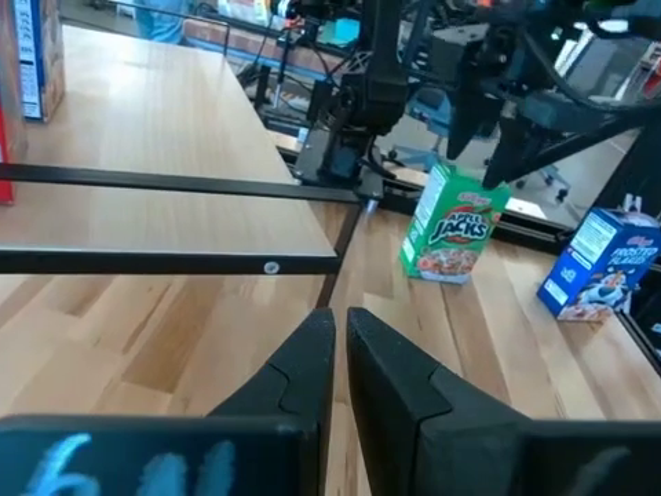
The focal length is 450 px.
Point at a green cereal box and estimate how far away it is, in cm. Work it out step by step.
Pixel: (459, 208)
Opposite edges: (432, 280), (474, 172)
Apparent size = √((474 - 432)² + (280 - 172)²) = 116 px
Physical size ≈ 12.7 cm
Distance = focal length × physical size / apparent size = 450 × 12.7 / 116 = 49.3 cm
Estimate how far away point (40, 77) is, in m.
0.25
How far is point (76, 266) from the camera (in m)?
0.18
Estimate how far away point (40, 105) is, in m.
0.26
